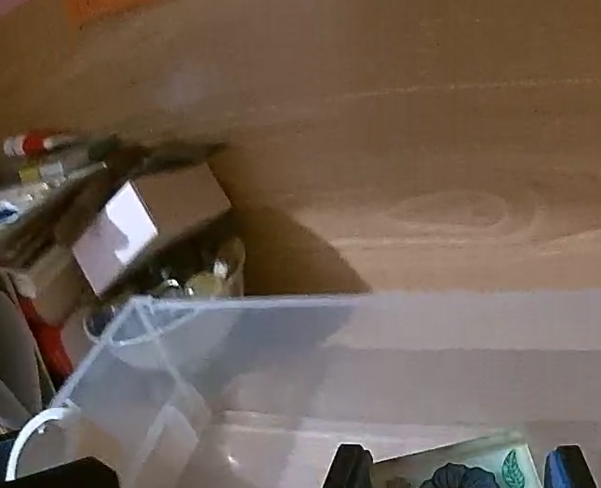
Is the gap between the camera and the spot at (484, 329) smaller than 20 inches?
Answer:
Yes
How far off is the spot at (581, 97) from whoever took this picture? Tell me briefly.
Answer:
About 9.4 inches from the camera.
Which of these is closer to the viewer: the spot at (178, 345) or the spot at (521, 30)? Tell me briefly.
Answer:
The spot at (521, 30).
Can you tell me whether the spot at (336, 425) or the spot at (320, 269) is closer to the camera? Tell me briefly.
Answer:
The spot at (336, 425) is the nearer one.
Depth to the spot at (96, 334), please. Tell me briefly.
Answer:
It's about 12.7 inches away.
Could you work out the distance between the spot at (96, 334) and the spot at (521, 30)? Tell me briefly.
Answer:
Around 10.9 inches, point to point.
